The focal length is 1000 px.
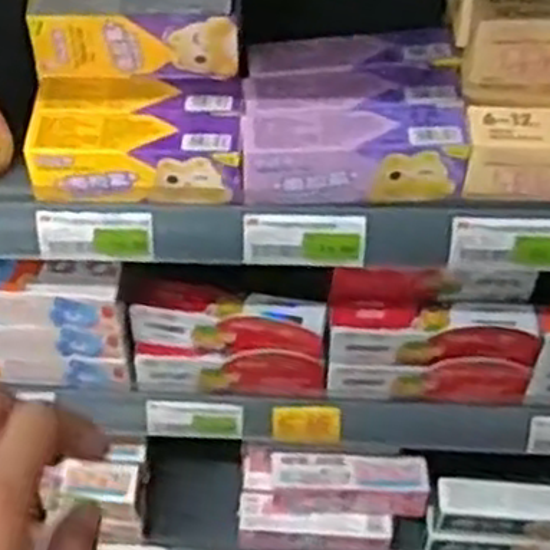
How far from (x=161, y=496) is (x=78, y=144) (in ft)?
1.65

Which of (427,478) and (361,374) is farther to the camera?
(427,478)

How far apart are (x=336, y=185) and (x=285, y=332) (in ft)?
0.63

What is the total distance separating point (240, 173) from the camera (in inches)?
26.00

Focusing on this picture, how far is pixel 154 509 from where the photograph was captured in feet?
3.43

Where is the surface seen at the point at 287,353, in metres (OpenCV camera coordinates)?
(0.009, 0.063, 0.832)

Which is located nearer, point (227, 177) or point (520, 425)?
point (227, 177)

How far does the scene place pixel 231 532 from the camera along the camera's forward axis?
3.330ft

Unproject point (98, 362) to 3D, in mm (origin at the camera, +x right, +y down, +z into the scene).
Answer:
(-149, 74, 846)

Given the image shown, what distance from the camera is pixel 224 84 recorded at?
679 mm

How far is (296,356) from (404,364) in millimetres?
86

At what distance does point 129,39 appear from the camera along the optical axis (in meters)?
0.66

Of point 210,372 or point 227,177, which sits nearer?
point 227,177

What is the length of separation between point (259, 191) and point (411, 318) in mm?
211

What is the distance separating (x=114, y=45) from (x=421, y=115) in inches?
8.20

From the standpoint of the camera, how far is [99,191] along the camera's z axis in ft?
2.18

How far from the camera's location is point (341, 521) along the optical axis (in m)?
0.99

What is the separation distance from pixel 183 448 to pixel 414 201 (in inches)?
18.01

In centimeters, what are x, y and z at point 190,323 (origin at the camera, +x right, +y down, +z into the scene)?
(-7.0, 3.9, 82.5)

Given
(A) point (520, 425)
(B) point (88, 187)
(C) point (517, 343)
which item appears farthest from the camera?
(A) point (520, 425)

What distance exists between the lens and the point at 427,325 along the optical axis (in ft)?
2.68

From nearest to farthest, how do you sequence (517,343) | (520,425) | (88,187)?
1. (88,187)
2. (517,343)
3. (520,425)

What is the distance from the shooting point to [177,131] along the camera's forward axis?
64.8cm
